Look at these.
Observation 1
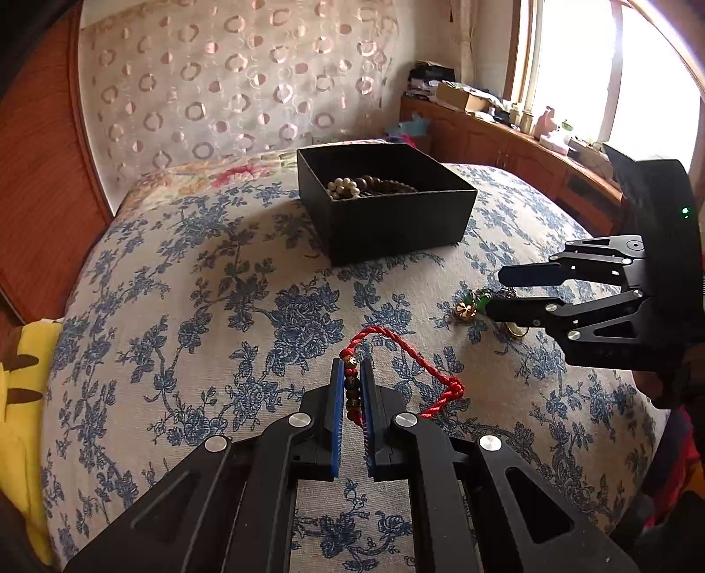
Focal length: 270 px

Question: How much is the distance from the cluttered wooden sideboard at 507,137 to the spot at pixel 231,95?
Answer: 1.772 metres

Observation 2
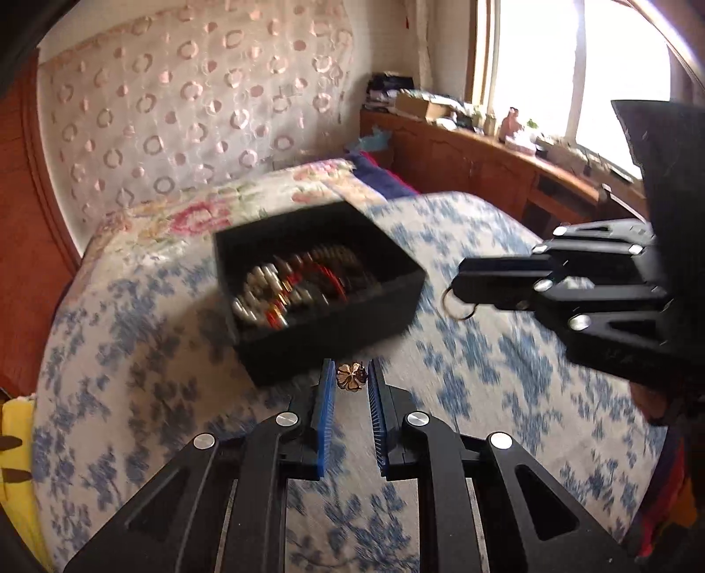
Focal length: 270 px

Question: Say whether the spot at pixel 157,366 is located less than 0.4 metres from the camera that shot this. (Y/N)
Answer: Y

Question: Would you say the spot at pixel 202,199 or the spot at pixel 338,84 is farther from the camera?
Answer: the spot at pixel 338,84

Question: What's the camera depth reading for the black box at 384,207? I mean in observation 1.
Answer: 0.179 metres

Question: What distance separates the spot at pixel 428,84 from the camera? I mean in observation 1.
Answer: 1.534 metres

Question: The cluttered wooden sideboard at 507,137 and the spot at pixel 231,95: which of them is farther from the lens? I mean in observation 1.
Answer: the spot at pixel 231,95

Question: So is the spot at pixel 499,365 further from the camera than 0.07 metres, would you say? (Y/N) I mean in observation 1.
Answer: Y

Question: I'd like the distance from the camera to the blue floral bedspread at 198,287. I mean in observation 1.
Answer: 0.187 metres

